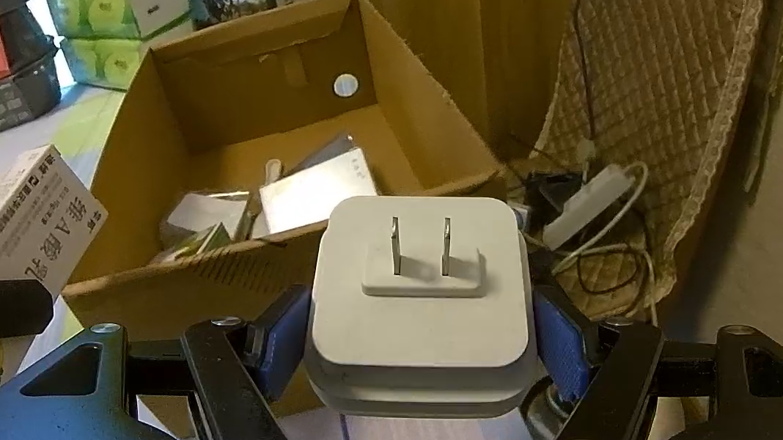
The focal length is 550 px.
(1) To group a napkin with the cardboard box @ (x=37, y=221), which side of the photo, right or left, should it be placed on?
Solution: left
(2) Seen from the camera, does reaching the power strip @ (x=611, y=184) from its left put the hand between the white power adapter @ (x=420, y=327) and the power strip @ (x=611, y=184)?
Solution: yes
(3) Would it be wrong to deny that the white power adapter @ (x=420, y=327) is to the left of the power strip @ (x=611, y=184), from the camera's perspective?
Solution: yes
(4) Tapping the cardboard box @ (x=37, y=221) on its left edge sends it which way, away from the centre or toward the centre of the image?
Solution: toward the centre
